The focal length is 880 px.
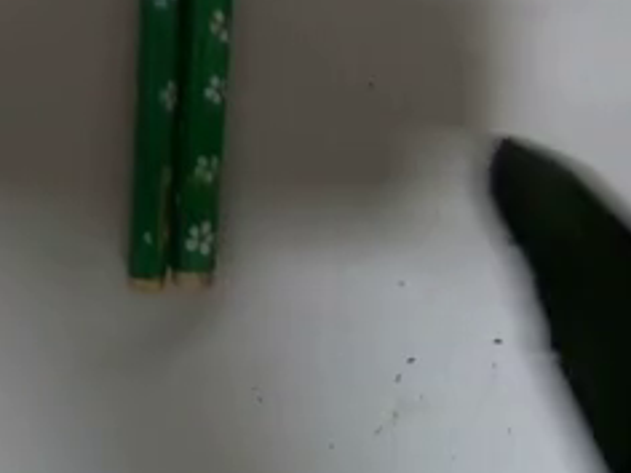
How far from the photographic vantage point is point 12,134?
0.453ft

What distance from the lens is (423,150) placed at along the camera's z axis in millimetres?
152

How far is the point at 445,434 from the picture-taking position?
0.172 meters

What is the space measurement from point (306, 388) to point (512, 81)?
0.064 metres

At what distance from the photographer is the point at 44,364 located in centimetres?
15.4

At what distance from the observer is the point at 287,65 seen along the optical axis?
0.469 ft

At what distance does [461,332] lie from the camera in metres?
0.166

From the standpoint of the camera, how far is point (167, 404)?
0.160 metres

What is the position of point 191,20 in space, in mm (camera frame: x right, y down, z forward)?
(-19, -34, 134)

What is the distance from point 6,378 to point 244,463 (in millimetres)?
47

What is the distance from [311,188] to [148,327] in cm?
3.8

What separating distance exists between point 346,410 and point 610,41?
7.7cm

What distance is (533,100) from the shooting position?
0.501ft

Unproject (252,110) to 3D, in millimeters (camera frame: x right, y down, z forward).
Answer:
(-11, -21, 145)

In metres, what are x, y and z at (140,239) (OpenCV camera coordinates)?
(-0.029, 0.001, 0.144)

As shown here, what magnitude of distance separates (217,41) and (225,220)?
0.103 ft

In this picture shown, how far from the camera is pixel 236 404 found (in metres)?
0.163

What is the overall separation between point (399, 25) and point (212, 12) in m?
0.031
